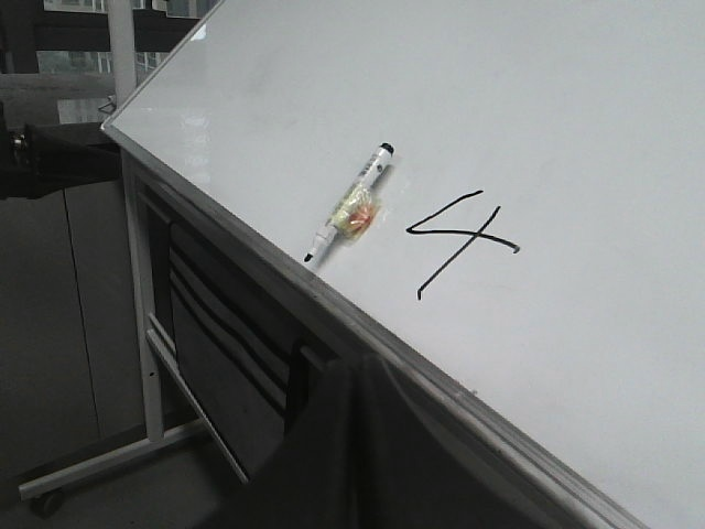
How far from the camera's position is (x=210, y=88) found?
0.781 metres

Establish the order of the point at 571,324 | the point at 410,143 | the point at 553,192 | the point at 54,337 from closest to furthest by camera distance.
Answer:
the point at 571,324 < the point at 553,192 < the point at 410,143 < the point at 54,337

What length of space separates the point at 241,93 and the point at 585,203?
1.645ft

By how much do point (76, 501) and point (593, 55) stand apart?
138.7cm

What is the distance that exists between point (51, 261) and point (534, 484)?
99.6cm

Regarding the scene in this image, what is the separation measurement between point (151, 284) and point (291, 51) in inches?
24.80

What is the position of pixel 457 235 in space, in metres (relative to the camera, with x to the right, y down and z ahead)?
(0.079, -0.014, 0.421)

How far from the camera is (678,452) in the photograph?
0.917ft

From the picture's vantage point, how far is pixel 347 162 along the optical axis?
1.766 ft

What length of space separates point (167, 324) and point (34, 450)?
16.71 inches

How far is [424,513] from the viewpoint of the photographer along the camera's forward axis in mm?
63

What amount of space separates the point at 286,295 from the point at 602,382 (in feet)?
0.932

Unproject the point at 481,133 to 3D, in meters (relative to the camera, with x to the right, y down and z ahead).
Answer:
(0.108, -0.102, 0.465)

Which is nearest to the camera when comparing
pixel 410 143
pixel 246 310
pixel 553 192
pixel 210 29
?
pixel 553 192

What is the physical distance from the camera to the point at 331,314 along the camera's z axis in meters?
0.437

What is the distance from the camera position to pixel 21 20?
111.6cm

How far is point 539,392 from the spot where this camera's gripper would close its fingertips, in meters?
0.242

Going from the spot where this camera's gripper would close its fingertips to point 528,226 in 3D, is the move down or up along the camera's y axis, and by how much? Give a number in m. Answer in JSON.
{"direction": "up", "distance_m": 0.051}

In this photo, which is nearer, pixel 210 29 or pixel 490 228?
pixel 490 228

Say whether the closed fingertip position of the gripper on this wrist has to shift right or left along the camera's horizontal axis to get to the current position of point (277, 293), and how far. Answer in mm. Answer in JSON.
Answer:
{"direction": "left", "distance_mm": 79}

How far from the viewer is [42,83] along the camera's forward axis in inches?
42.56

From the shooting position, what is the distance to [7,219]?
3.110ft

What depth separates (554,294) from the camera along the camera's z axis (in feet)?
1.165

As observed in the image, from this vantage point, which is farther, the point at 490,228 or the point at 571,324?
the point at 490,228

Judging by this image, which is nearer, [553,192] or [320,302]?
[553,192]

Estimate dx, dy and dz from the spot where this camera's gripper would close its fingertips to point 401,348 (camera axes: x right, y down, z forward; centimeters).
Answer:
(3.2, 3.7, 27.2)

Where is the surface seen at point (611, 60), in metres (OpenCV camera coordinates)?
(0.202, -0.153, 0.431)
